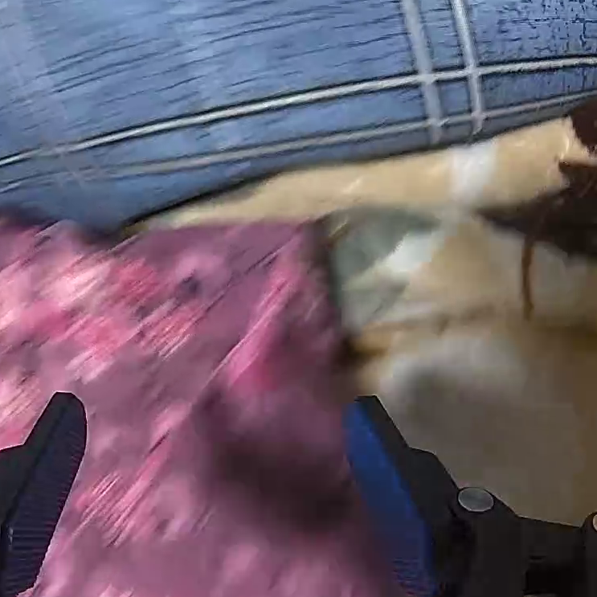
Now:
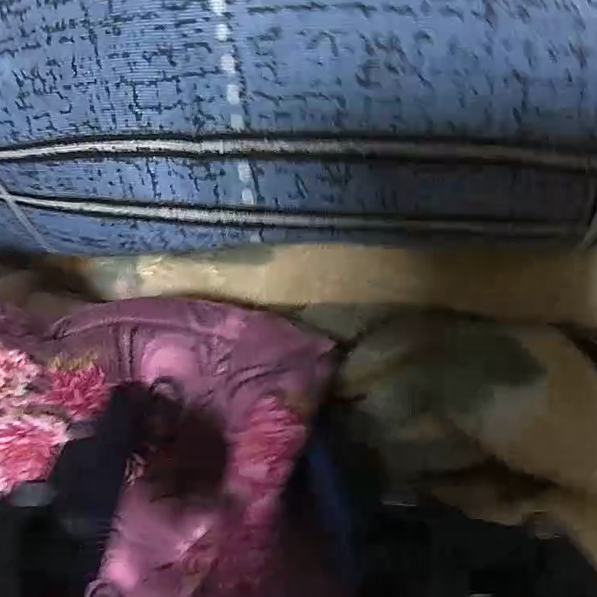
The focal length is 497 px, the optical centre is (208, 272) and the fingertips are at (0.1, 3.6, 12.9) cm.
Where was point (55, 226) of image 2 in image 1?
[125, 188]
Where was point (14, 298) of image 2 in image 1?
[98, 241]
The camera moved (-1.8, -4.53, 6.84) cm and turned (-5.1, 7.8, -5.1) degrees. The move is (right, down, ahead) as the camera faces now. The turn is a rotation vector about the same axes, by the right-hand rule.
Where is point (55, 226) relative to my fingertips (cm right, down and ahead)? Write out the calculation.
Match in image 1: (125, 188)
Lens distortion: small
Corrected for the turn = (125, 188) rotated by (5.1, -7.8, 5.1) degrees = (61, 128)
Disparity in y = 128 - 226 = -98 px
Pixels from centre = 128 - 272 = -144 px
Depth = (focal length * move down - pixels from centre * move ahead) / disparity = (497 * (-4.53) - (-144) * 6.84) / (-98) = (-2251.41 - (-984.96)) / (-98) = -1266.45 / (-98) = 12.9 cm
Right of the camera = (x - centre x) * depth / focal length = (55 - 208) * 12.9 / 497 = -4.0 cm
Down from the camera = (y - centre y) * depth / focal length = (226 - 272) * 12.9 / 497 = -1.2 cm
Offset = (right, down, depth) - fingertips = (-4.0, -1.2, 12.9) - (0.1, 3.6, 12.9) = (-4.1, -4.8, 0.0) cm
Would the fingertips close on that exact spot? no
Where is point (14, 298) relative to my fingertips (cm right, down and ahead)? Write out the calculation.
Match in image 1: (98, 241)
Lens distortion: small
Corrected for the turn = (98, 241) rotated by (5.1, -7.8, 5.1) degrees = (28, 181)
Disparity in y = 181 - 298 = -117 px
Pixels from centre = 181 - 272 = -91 px
Depth = (focal length * move down - pixels from centre * move ahead) / disparity = (497 * (-4.53) - (-91) * 6.84) / (-117) = (-2251.41 - (-622.44)) / (-117) = -1628.97 / (-117) = 13.9 cm
Right of the camera: about -5.7 cm
Down from the camera: about 0.8 cm
Offset = (right, down, depth) - fingertips = (-5.7, 0.8, 13.9) - (0.1, 3.6, 12.9) = (-5.8, -2.8, 1.0) cm
Would the fingertips close on that exact spot? no
